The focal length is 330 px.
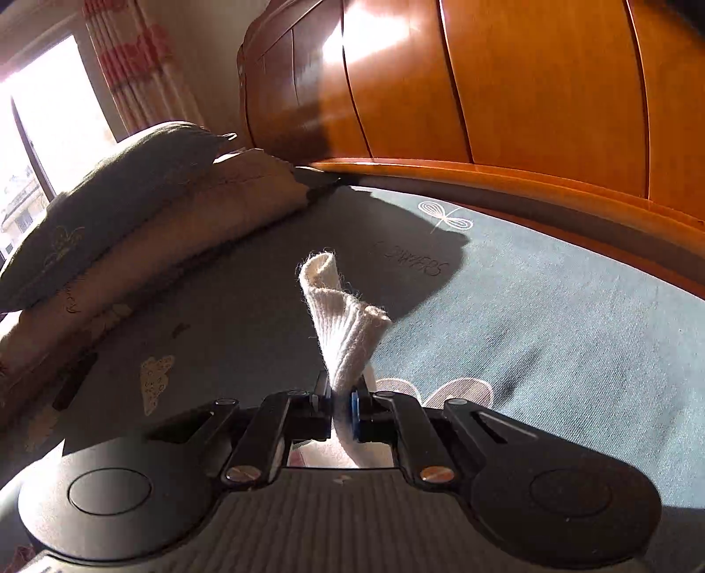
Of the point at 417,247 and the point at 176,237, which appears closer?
the point at 417,247

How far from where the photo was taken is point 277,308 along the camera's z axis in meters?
0.417

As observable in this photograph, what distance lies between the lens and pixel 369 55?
0.443 m

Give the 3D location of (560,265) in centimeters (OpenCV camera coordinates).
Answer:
(22.5, -3.9, 28.5)

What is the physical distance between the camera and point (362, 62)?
465 mm

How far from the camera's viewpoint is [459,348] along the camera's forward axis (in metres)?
0.264

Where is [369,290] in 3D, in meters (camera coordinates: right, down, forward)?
(0.031, -0.015, 0.375)

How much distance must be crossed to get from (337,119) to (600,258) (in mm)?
578

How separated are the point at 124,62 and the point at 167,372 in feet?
7.000

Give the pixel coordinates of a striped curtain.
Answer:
[128,57]

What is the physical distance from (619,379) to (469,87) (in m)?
0.368

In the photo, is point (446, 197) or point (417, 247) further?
point (446, 197)

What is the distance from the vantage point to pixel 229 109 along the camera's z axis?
5.458 feet

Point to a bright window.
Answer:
[49, 115]

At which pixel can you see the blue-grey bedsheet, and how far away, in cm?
(551, 318), 24.5 cm

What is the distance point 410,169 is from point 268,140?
2.474 ft

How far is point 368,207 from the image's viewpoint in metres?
0.565

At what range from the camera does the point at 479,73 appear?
30.3 cm

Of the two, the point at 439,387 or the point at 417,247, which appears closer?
the point at 439,387

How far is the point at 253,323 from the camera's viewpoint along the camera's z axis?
1.350 ft

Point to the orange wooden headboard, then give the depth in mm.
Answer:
(507, 88), 286 mm
